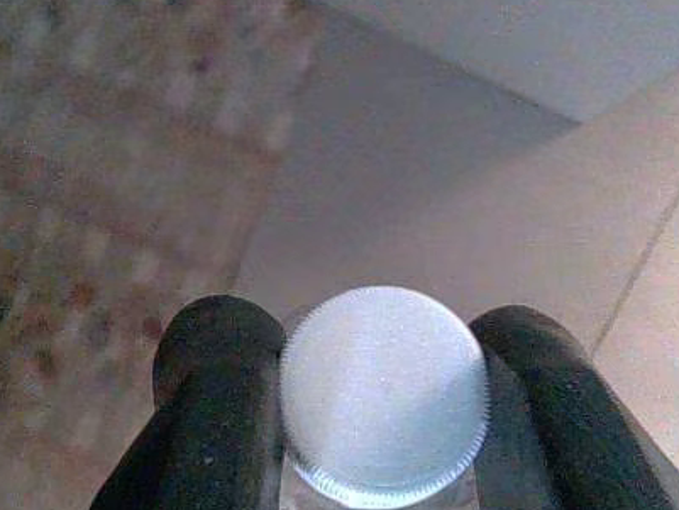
Say how much deeper point (x=41, y=48) sits than point (x=373, y=300). Report lengths in centimetres. Answer in a sentence. Point (x=41, y=48) is farther by 60.7 cm.
Which one is less deep in the scene, point (x=293, y=390) or point (x=613, y=310)? Answer in a sentence. Point (x=293, y=390) is closer.
Now find how far point (x=41, y=48) is from point (x=207, y=265). Report lengths in centimetres. Tell me briefly. About 27.2 cm, straight-line.
Now find how far point (x=373, y=300) is from point (x=293, y=390). Report lengths in centimetres. Tell me briefly. About 1.6 cm apart.
